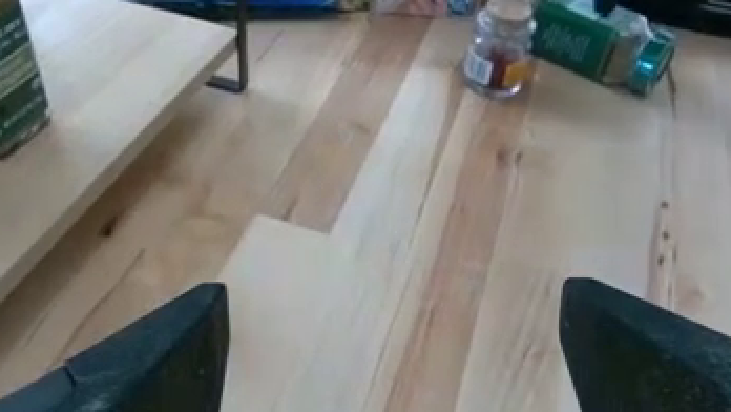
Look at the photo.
Given the surface at <345, 192> and the surface at <261, 11>, the farther one from the lens is the surface at <261, 11>.
Looking through the camera, the surface at <47, 11> is about 437mm away.
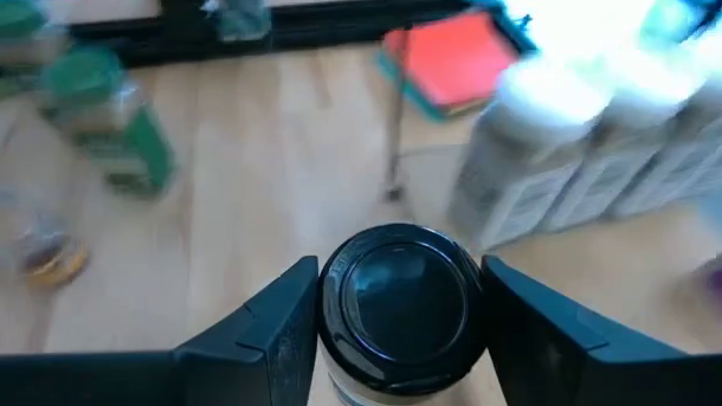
Given the surface at <451, 304> and the surface at <432, 182>, the farther one from the lens is the surface at <432, 182>.
Looking through the camera, the black lid located at <330, 330> is about 87mm away.
